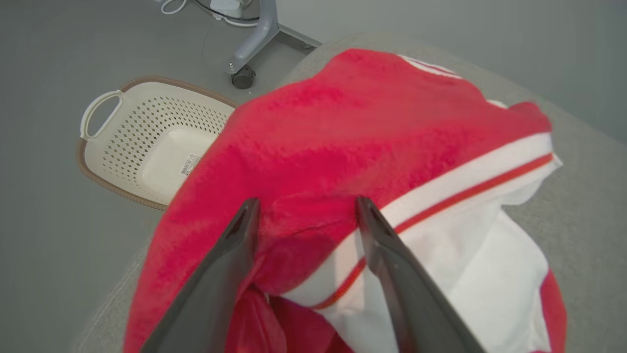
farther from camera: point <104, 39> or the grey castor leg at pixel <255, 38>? Point <104, 39>.
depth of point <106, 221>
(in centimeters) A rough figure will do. 52 cm.
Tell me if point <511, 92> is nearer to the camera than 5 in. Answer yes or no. No.
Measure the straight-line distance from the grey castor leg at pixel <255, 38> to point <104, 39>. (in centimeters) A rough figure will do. 57 cm.
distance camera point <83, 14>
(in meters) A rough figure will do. 0.80 m.
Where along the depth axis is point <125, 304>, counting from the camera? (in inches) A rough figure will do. 6 in.
